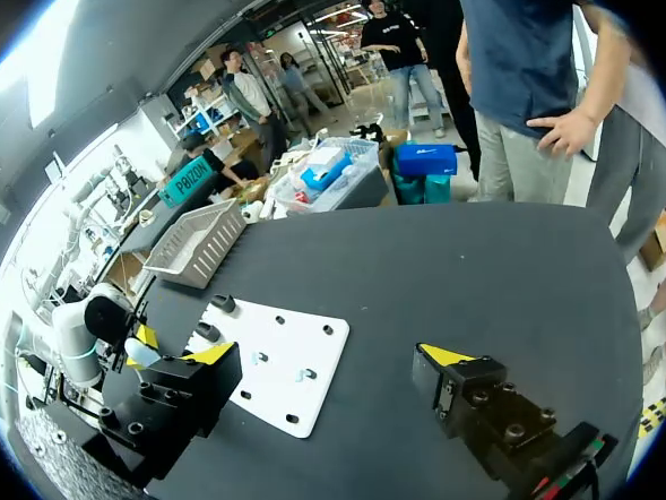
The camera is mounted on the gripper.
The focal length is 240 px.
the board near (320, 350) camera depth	27.6 cm
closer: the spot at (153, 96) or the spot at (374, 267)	the spot at (374, 267)
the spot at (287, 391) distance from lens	25.0 cm
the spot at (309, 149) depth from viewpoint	143.5 cm
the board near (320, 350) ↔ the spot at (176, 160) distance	414.7 cm
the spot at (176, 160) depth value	312.0 cm
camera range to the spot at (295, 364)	27.4 cm
